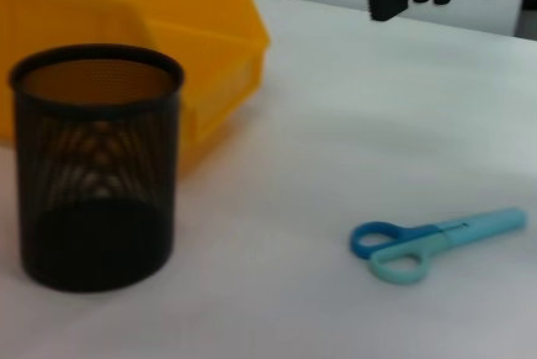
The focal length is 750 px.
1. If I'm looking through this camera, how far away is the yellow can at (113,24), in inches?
17.7 in
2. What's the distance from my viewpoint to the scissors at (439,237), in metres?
0.442 m
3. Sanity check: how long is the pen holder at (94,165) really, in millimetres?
129 mm
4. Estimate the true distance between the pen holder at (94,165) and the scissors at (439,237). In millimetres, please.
199 mm
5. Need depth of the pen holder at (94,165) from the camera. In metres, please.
0.361 m
